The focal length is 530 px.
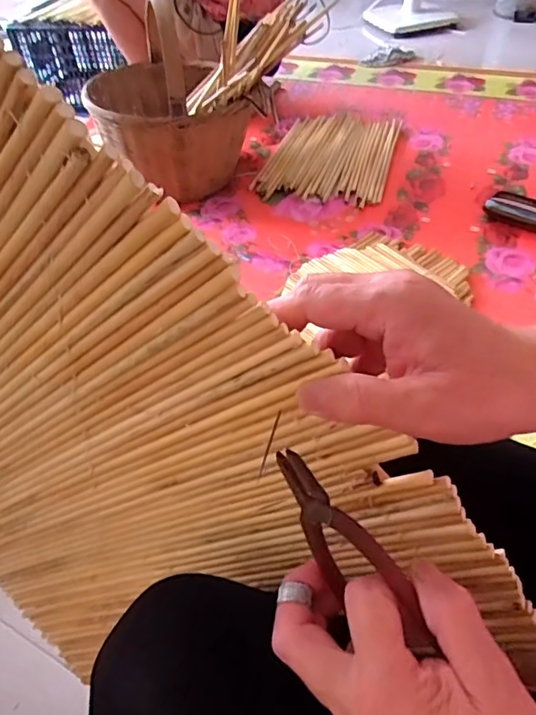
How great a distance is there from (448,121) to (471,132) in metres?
0.093

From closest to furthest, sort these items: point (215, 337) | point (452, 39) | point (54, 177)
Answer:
point (54, 177) → point (215, 337) → point (452, 39)

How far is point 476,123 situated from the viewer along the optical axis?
5.022 feet

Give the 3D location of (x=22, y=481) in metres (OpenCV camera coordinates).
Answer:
(-0.200, 0.101, 0.429)

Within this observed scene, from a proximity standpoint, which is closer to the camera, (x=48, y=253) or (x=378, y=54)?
(x=48, y=253)

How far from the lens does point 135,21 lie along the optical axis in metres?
1.383

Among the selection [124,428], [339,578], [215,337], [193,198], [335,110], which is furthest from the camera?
[335,110]

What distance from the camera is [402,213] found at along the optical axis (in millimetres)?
1264

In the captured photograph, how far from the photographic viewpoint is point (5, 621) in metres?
0.696

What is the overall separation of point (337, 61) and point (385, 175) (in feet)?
2.552

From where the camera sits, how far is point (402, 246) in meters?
1.172

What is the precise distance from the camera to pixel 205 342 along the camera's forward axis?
0.810ft

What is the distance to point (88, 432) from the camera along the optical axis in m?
0.345

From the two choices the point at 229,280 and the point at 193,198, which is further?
the point at 193,198

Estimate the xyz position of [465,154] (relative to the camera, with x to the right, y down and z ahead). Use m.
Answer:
(0.540, -0.556, 1.437)

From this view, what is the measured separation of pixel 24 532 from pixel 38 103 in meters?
0.408

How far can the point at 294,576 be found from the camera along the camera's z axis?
0.916ft

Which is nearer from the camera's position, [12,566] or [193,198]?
[12,566]

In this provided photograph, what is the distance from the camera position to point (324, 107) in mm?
1752

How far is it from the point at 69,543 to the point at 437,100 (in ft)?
5.529

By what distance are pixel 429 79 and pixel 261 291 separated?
117.9 cm

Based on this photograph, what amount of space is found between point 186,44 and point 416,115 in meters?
0.704

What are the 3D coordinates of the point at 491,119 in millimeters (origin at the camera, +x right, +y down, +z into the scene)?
(652, -695, 1536)
